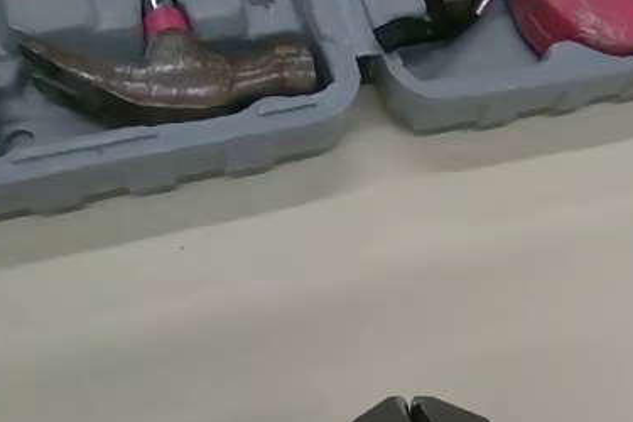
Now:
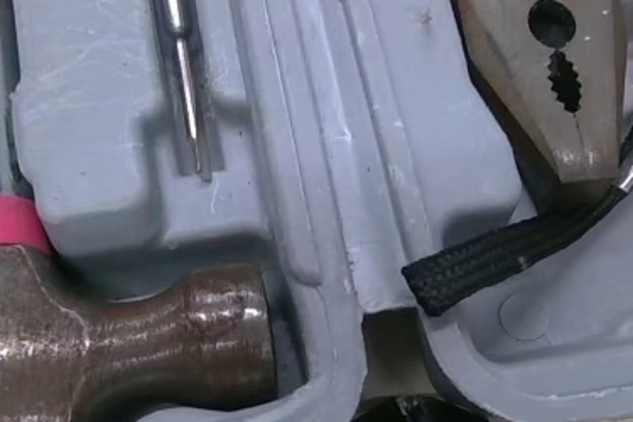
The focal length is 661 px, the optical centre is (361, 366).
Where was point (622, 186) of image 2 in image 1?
[477, 12]
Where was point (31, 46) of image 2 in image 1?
out of view
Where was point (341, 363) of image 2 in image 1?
[348, 73]
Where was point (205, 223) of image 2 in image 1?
[269, 26]
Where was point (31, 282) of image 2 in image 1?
[194, 44]
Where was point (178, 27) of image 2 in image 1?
out of view
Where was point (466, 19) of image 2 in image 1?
out of view
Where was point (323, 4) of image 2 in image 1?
out of view
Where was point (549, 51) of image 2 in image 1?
out of view
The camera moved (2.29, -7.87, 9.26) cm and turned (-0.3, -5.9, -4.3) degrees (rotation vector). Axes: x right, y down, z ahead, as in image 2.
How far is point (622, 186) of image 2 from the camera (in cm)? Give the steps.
In image 1: (477, 12)
Lens distortion: small
Corrected for the turn = (477, 12) rotated by (0.3, 5.9, 4.3) degrees = (577, 11)
Shift in y = 11 - 186 = -175 px
Pixels from centre = 11 - 366 = -355 px
Depth = (focal length * move down - pixels from centre * move ahead) / shift = (661 * (-7.87) - (-355) * 9.26) / (-175) = (-5202.07 - (-3287.3)) / (-175) = -1914.77 / (-175) = 10.9 cm
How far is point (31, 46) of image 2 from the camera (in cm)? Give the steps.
In image 1: out of view, so can't triangulate
Depth by eye ~ 9.5 cm
